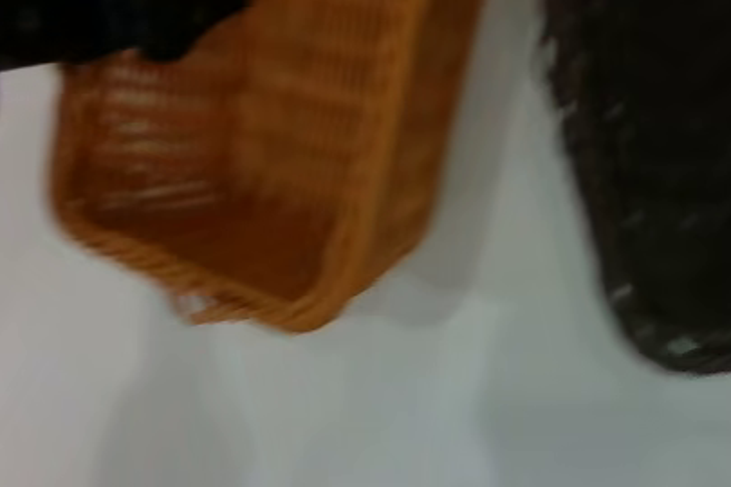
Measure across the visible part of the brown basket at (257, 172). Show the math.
True size ≈ 15.7 cm
Edge pixels: (109, 61), (447, 126)
Size in the image = √((447 - 109)² + (126 - 61)²) = 344 px
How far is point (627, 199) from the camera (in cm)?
40.2
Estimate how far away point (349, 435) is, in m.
0.578
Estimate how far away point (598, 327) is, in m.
0.496
